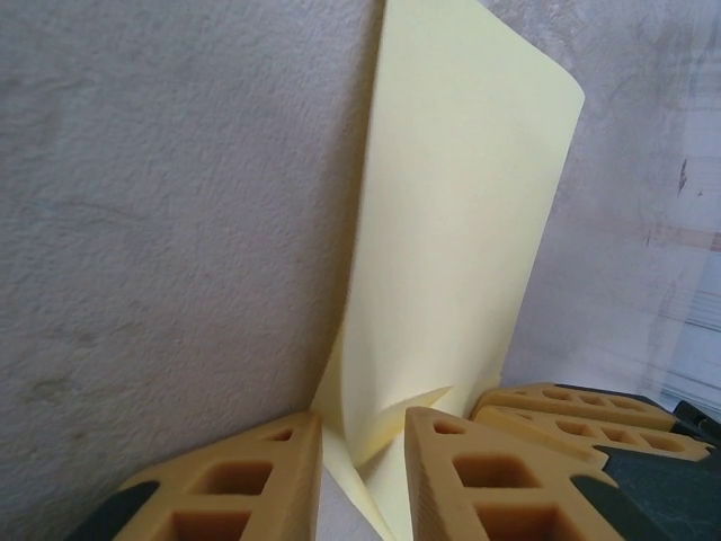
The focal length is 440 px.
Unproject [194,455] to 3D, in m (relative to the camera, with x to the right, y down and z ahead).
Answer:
(-0.027, 0.031, 0.072)

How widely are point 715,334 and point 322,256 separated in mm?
688

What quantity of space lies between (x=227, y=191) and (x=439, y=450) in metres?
0.05

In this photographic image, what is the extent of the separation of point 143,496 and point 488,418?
109 millimetres

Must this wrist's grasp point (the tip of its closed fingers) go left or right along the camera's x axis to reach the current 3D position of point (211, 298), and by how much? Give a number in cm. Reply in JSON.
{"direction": "left", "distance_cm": 2.4}

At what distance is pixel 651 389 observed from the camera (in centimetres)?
49.2

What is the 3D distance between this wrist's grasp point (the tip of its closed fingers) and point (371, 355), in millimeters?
17

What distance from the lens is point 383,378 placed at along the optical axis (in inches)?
4.30

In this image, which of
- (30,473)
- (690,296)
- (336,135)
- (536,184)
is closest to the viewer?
(30,473)

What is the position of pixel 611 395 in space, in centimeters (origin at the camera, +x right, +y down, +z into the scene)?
(9.7, 4.8, 16.5)

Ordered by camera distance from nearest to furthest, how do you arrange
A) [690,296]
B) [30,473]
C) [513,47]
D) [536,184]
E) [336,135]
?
[30,473] → [336,135] → [513,47] → [536,184] → [690,296]

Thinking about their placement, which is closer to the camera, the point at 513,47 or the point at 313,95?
the point at 313,95

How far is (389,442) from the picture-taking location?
119 millimetres

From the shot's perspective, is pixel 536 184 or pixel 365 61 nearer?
pixel 365 61

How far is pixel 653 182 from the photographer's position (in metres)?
0.26

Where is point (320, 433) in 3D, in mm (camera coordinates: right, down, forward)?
(-7, 34, 89)

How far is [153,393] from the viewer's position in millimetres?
68

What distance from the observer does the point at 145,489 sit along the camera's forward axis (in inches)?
2.46

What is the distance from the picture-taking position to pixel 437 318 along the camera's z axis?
121mm

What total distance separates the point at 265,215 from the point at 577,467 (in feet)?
0.21

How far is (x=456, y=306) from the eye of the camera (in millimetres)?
127

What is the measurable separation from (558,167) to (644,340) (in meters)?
0.31

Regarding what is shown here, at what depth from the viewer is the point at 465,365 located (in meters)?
0.14

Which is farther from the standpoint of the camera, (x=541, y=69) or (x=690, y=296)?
(x=690, y=296)

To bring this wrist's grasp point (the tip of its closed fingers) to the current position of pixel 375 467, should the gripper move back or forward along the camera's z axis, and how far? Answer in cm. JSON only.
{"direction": "forward", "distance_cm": 2.2}

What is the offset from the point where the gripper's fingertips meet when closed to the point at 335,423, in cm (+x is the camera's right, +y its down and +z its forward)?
(-0.6, 0.1, 0.6)
